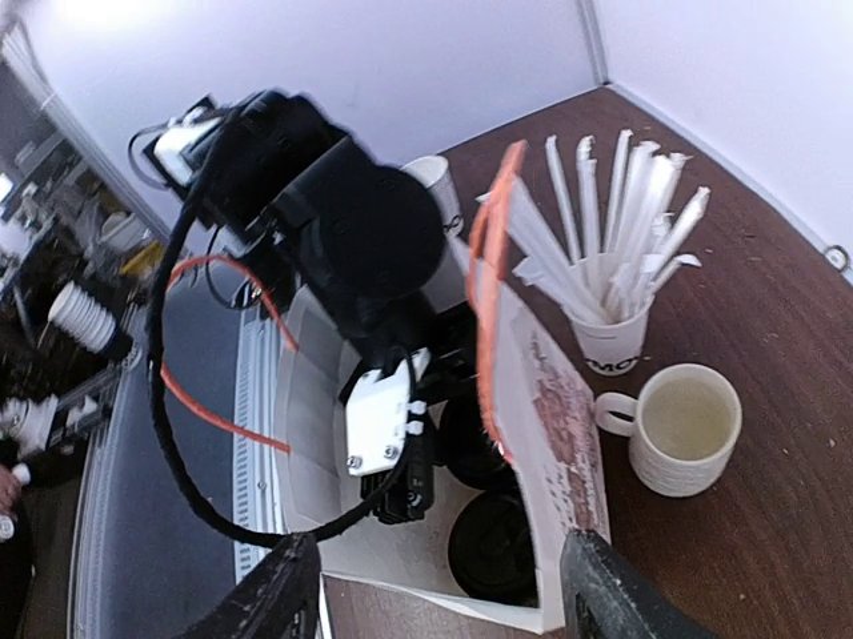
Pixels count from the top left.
Q: right shift needed to reach the cup located at (683, 431)?
A: yes
Q: How far does the hand need to go straight ahead to be even with the cup located at (683, 431) (m)? Leave out the unit.
A: 0.239
